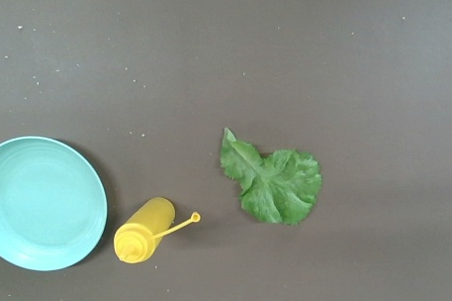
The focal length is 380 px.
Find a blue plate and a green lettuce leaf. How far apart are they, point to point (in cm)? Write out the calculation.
Blue plate: pixel (38, 201), depth ≈ 56.5 cm
Green lettuce leaf: pixel (281, 183), depth ≈ 55.6 cm
Difference in the image plane ≈ 36.1 cm
Depth difference = 56.5 − 55.6 = 0.9 cm
Straight-line distance = √(difference in the image plane² + depth difference²) = √(36.1² + 0.9²) = 36.1 cm
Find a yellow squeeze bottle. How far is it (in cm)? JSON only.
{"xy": [138, 236], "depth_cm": 42.2}
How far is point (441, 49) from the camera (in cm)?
53.3
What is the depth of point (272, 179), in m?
0.553
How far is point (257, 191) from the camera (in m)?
0.554
